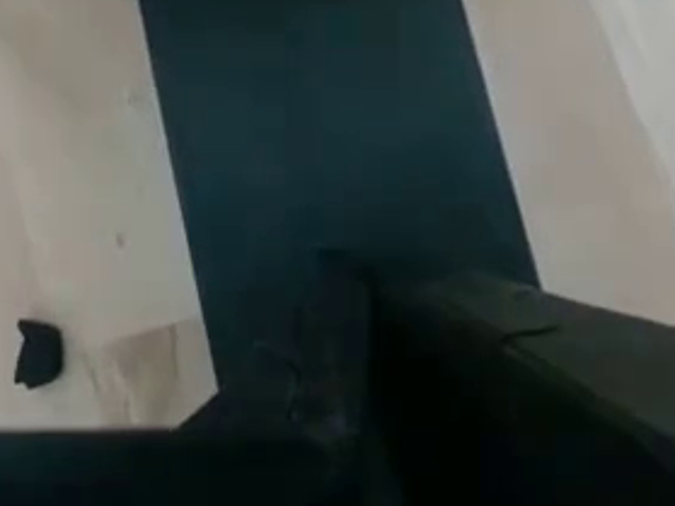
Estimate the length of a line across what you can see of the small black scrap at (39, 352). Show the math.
True size: about 1.3 cm
Edges: (37, 389), (42, 324)
Size in the image = sqrt((42 - 37)^2 + (389 - 324)^2) = 65 px
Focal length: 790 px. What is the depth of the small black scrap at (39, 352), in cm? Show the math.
Depth = focal length * true size / size in the image = 790 * 1.3 / 65 = 15.8 cm
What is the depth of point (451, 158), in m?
0.116
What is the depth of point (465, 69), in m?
0.120
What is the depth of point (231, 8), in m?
0.124
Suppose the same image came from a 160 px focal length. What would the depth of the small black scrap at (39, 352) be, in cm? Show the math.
Depth = focal length * true size / size in the image = 160 * 1.3 / 65 = 3.2 cm
